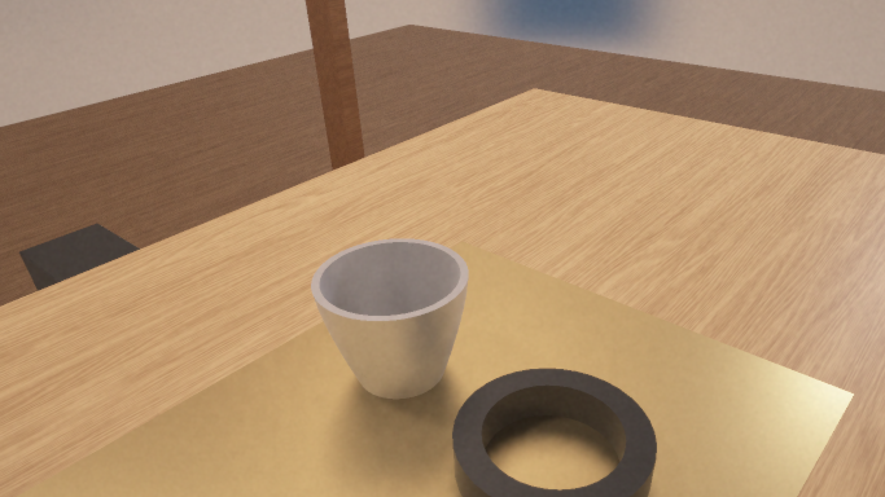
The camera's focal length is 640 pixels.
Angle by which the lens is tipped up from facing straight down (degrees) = 61
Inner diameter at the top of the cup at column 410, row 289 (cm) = 8.4
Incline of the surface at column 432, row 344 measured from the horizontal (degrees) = 77
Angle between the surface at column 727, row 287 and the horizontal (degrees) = 0
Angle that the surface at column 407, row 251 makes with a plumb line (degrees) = 7
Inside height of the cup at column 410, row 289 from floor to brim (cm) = 7.1
